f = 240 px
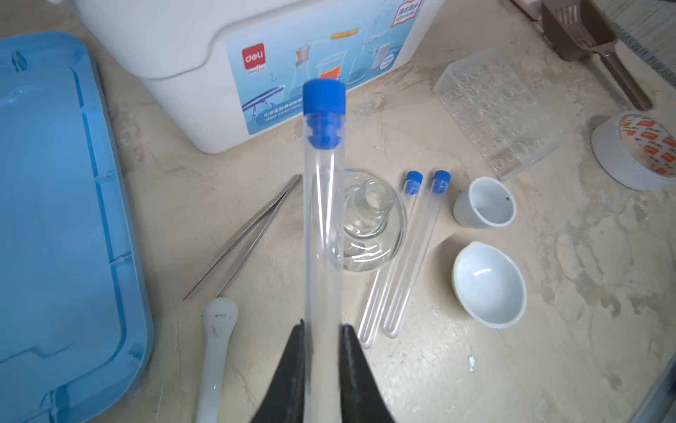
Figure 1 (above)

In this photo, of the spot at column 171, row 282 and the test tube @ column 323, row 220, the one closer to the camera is the test tube @ column 323, row 220.
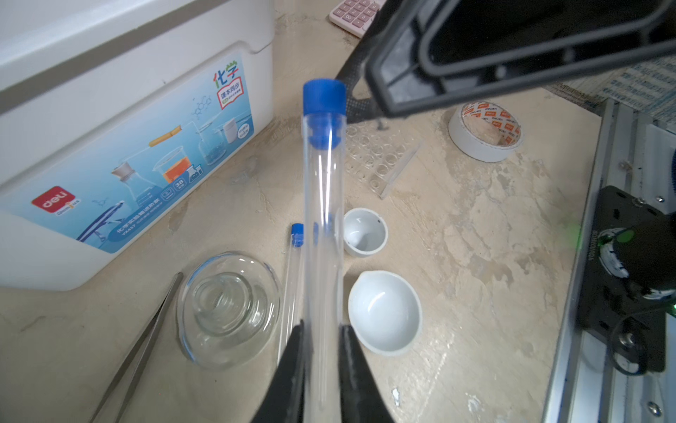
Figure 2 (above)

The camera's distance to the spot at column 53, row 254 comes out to 6.7 in.
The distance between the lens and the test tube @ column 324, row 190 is 3.3 in.
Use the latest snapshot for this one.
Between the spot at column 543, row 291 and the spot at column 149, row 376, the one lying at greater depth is the spot at column 543, row 291.
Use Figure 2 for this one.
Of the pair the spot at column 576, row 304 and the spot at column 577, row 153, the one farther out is the spot at column 577, row 153.
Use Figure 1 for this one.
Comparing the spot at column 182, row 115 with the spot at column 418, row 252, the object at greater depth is the spot at column 418, row 252.
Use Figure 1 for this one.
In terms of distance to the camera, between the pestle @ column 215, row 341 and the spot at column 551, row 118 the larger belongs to the spot at column 551, row 118.
